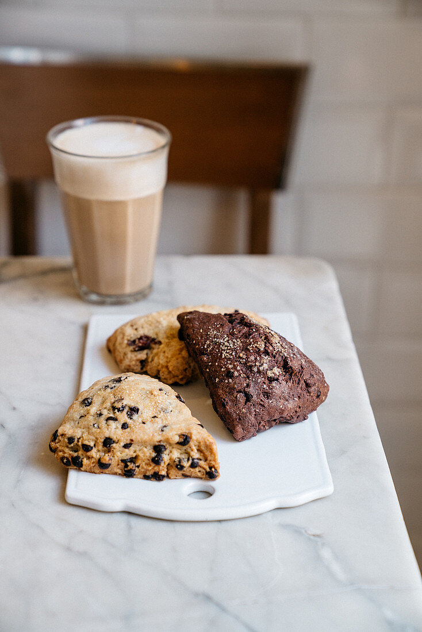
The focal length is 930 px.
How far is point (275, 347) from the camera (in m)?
0.573
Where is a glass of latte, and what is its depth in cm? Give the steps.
Position in the image: (111, 201)
Opposite edges: (107, 116), (116, 303)
Size in pixels = sqrt((116 - 107)^2 + (303 - 116)^2) = 187 px
Physical size ≈ 13.8 cm
Distance = focal length * physical size / size in pixels = 930 * 13.8 / 187 = 68.6 cm
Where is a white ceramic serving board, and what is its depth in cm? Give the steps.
Position in the image: (241, 463)
Opposite edges: (69, 471), (331, 478)
Size in pixels = sqrt((331 - 69)^2 + (478 - 471)^2) = 262 px
Physical size ≈ 14.9 cm
Distance = focal length * physical size / size in pixels = 930 * 14.9 / 262 = 52.9 cm
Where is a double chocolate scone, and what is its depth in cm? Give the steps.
Position in the image: (251, 372)
Opposite edges: (177, 316), (308, 415)
Size in pixels = sqrt((308 - 177)^2 + (415 - 316)^2) = 164 px
Physical size ≈ 9.9 cm
Distance = focal length * physical size / size in pixels = 930 * 9.9 / 164 = 56.1 cm
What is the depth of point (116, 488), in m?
0.521
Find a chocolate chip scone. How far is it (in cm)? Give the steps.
Position in the image: (134, 432)
Opposite edges: (63, 419), (215, 446)
Size in pixels = sqrt((215 - 63)^2 + (446 - 419)^2) = 154 px
Physical size ≈ 8.8 cm
Distance = focal length * physical size / size in pixels = 930 * 8.8 / 154 = 53.1 cm
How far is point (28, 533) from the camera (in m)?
0.504
